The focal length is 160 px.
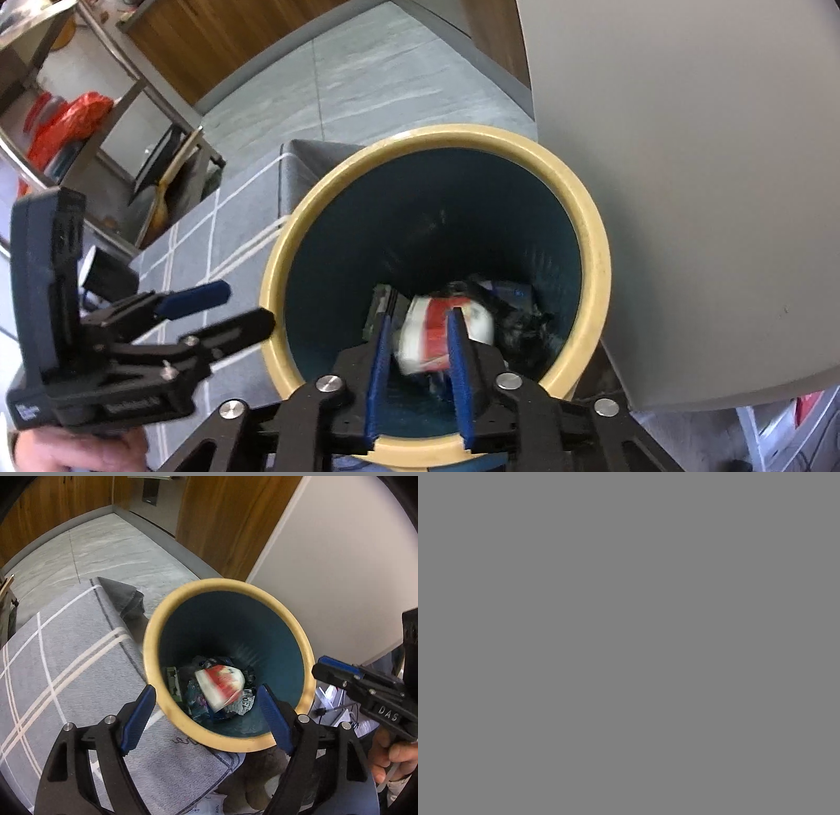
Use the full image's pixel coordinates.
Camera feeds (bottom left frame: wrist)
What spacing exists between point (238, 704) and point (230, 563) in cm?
42.2

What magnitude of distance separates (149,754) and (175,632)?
182mm

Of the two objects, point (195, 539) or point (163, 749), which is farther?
point (195, 539)

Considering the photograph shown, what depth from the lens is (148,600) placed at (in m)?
0.53

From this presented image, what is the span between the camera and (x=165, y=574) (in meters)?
0.61

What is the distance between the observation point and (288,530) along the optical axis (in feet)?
0.63

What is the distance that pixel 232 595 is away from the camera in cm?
27.2

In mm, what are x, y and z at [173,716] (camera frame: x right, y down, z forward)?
(-34, 69, 148)

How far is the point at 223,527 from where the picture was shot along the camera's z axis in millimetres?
391

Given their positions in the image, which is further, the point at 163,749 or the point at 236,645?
the point at 236,645

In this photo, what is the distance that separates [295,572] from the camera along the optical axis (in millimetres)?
230

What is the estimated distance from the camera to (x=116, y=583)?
301 millimetres

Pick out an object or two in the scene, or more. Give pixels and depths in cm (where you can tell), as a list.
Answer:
- grey rug (65, 664)
- plain white wall panel (339, 567)
- grey stone-look floor (109, 554): 60.9 cm

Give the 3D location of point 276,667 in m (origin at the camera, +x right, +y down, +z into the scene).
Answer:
(0.131, 0.039, 0.281)

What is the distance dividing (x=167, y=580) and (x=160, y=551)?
0.24m

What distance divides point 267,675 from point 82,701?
0.32 metres

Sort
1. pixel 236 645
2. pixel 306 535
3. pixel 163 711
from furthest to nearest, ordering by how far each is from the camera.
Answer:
pixel 236 645 > pixel 306 535 > pixel 163 711

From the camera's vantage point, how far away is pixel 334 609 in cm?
20.4
